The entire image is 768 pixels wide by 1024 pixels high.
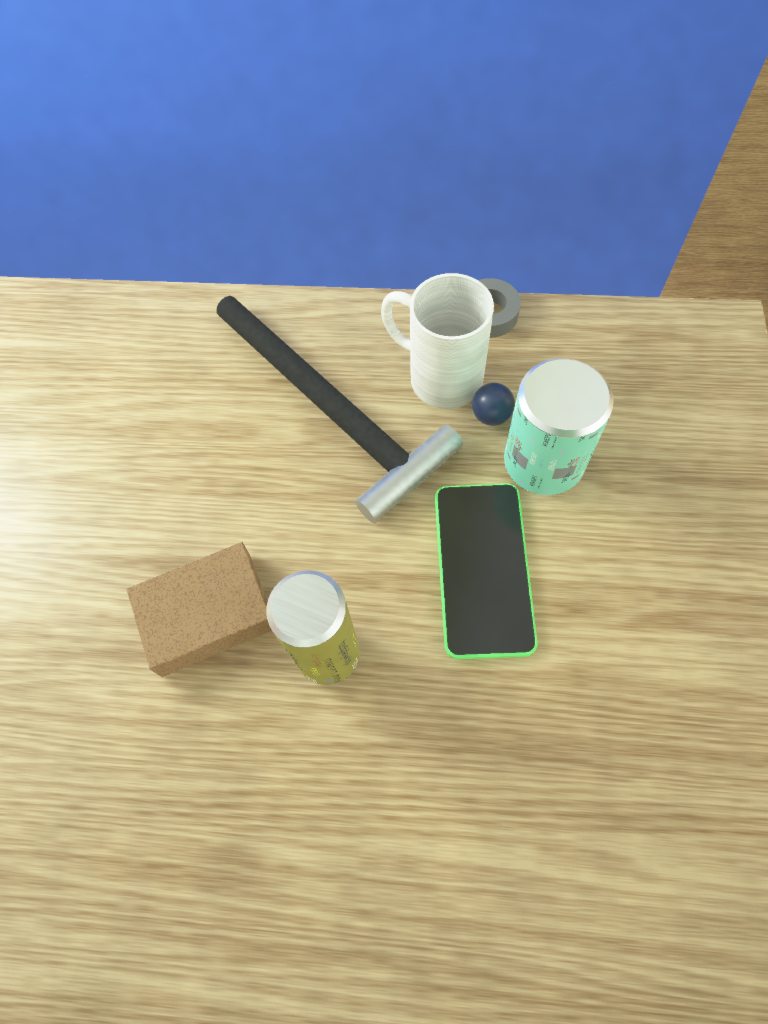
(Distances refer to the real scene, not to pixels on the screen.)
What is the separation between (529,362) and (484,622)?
273 millimetres

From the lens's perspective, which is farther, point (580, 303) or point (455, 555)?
point (580, 303)

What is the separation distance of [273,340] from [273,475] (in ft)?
0.453

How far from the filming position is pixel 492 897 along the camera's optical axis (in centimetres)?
51.2

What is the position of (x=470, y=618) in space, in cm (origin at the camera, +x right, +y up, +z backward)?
(7.2, -8.8, -59.0)

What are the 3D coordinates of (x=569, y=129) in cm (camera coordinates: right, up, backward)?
(22.5, 46.4, -86.3)

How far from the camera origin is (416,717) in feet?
1.859

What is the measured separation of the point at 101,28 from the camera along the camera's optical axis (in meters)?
0.796

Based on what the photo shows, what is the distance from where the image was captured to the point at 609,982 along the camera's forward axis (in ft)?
1.601

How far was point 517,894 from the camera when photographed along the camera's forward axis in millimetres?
512

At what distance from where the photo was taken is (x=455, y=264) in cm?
108.0

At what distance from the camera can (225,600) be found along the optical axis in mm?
581

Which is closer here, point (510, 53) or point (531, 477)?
point (531, 477)

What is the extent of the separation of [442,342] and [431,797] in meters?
0.363

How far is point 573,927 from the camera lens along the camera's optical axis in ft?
1.648

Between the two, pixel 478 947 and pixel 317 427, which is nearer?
pixel 478 947

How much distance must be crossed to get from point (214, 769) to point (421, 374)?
380 millimetres
